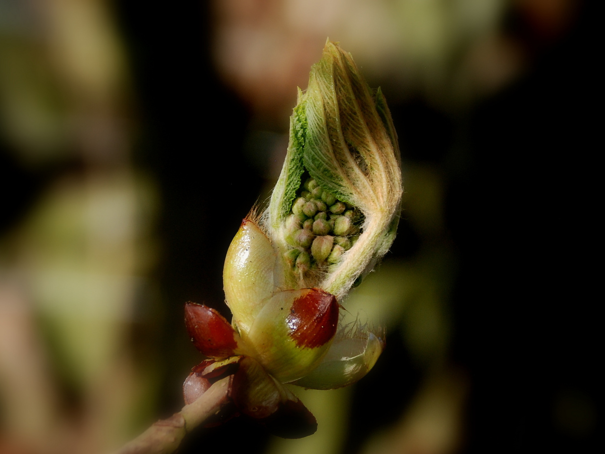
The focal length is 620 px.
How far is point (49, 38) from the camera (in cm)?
10.9
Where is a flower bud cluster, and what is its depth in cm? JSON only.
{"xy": [319, 228], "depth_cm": 12.4}
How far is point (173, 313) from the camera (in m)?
0.126
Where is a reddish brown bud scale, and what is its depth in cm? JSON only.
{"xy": [313, 318], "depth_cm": 10.8}
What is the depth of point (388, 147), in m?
0.127
